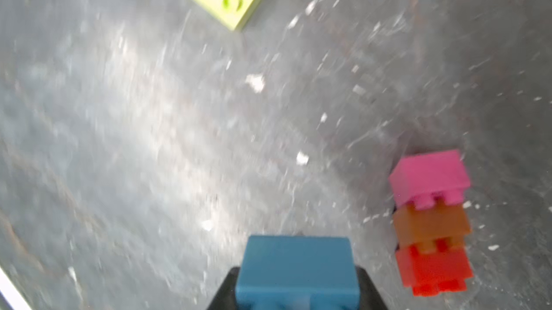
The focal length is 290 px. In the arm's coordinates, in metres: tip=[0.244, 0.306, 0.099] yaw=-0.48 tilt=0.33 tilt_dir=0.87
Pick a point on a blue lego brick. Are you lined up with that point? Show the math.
Blue lego brick: pixel (298, 291)
Where the gripper would land: (303, 280)
Gap right in the picture ≈ -0.003 m
Gap up in the picture ≈ 0.011 m (as if seen from straight overhead; perspective puts the point's pixel below the landing spot)
Picture right, in the arm's axes = (cos(yaw), sin(yaw)) = (cos(-0.48), sin(-0.48)) = (0.887, -0.462)
Picture up, in the arm's axes = (-sin(yaw), cos(yaw)) = (0.462, 0.887)
Move = gap right × picture right + gap up × picture up = -0.003 × (0.887, -0.462) + 0.011 × (0.462, 0.887) = (0.002, 0.011) m
Target = tip + move = (0.244, 0.306) + (0.002, 0.011) = (0.246, 0.317) m
Length of the move = √(0.002² + 0.011²) = 0.011 m
Lined up (within 0.02 m)? 0.011 < 0.02, so yes
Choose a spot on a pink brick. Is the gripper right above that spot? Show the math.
Pink brick: pixel (431, 175)
Where the gripper would land: (303, 280)
Gap right in the picture ≈ 0.072 m
Gap up in the picture ≈ 0.011 m
Picture right, in the arm's axes = (cos(yaw), sin(yaw)) = (cos(-0.48), sin(-0.48)) = (0.887, -0.462)
Picture up, in the arm's axes = (-sin(yaw), cos(yaw)) = (0.462, 0.887)
Move = gap right × picture right + gap up × picture up = 0.072 × (0.887, -0.462) + 0.011 × (0.462, 0.887) = (0.069, -0.024) m
Target = tip + move = (0.244, 0.306) + (0.069, -0.024) = (0.313, 0.282) m
Length of the move = √(0.069² + (-0.024)²) = 0.073 m
Lined up (within 0.02 m)? 0.073 ≥ 0.02, so no
